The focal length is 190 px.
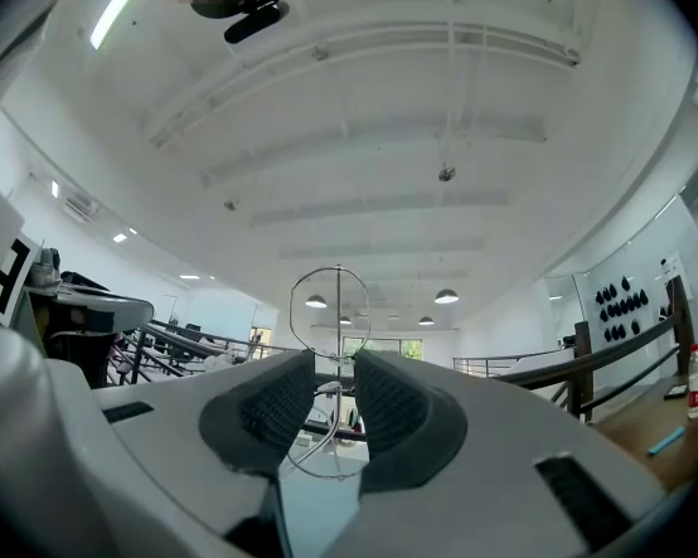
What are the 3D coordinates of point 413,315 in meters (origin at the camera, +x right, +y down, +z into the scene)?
(2.251, 1.289, 6.476)

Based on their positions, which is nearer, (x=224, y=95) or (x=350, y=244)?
(x=224, y=95)

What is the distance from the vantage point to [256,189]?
2.964 m

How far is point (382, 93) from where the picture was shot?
4.997 ft

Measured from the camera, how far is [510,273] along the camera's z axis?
3214mm

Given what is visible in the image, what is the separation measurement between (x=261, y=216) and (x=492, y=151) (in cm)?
432.0

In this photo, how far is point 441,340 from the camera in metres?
6.138

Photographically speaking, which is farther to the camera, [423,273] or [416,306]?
[416,306]

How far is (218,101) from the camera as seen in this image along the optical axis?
135.5cm

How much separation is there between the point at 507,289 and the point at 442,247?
167.8cm

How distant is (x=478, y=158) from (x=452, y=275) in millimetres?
3528

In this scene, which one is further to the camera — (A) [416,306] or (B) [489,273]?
(A) [416,306]

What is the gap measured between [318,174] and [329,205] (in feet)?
2.433

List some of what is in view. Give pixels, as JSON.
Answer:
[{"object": "thin wire glasses", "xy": [328, 306]}]

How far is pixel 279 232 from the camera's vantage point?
418.6 cm

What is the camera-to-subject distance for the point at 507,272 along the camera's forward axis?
3.341m

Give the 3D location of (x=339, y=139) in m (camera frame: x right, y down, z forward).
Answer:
(-0.106, -1.846, 2.123)

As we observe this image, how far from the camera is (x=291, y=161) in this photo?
7.719 feet
